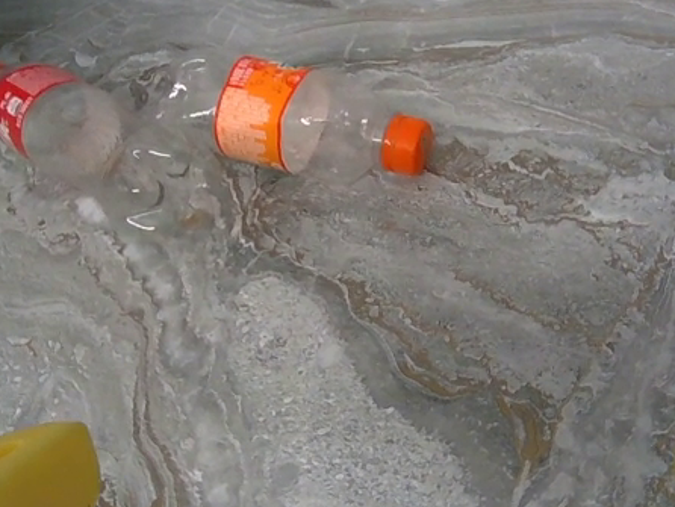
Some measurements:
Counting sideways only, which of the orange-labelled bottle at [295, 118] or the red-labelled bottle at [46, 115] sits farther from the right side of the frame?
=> the red-labelled bottle
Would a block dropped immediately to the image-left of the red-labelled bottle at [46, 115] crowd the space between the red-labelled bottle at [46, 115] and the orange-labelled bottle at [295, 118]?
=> no
